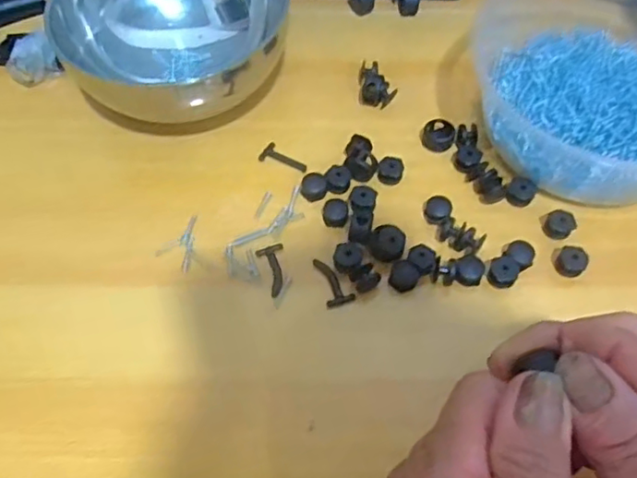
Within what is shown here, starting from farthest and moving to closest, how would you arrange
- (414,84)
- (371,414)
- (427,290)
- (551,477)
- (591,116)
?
(414,84) > (591,116) > (427,290) > (371,414) > (551,477)

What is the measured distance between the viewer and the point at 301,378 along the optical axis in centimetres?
26.4

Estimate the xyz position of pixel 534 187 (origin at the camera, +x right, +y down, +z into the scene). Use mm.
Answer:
(110, -26, 307)

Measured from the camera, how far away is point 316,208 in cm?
31.2

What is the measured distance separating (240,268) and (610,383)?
0.173 meters

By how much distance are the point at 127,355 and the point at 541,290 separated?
197mm

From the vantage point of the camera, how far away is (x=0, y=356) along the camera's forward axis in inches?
10.87

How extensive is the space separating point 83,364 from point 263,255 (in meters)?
0.097

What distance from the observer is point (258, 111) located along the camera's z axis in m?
0.350

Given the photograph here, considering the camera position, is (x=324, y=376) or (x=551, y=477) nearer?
(x=551, y=477)

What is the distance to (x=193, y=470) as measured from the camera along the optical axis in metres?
0.244

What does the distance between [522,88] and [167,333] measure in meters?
0.230

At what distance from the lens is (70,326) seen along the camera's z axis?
282mm

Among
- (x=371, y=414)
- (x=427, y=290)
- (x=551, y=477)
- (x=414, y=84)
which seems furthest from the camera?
(x=414, y=84)

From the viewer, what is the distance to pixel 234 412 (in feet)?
0.848

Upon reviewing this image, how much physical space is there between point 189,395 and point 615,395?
0.555 ft

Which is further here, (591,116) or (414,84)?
(414,84)

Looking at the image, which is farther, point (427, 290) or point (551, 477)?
point (427, 290)

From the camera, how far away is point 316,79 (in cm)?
36.2

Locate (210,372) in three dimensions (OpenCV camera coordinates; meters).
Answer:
(-0.048, 0.059, 0.268)

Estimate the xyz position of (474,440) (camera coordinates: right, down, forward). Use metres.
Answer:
(0.045, 0.059, 0.175)

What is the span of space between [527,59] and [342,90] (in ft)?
0.350

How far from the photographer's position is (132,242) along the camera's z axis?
304mm
